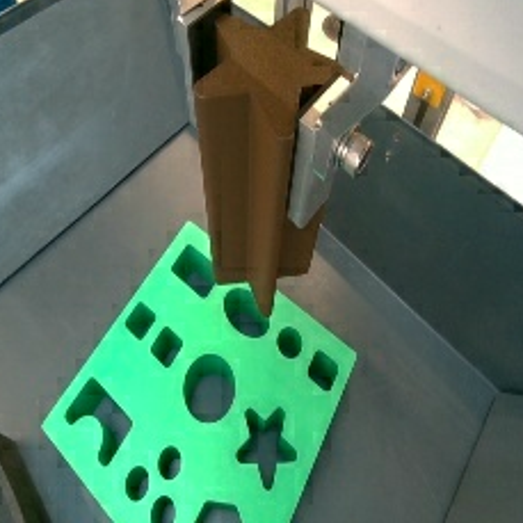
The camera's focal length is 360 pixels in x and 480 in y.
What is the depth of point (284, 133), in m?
0.107
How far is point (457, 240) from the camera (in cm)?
37.1
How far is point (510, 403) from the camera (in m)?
0.380
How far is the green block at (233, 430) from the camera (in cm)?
33.8
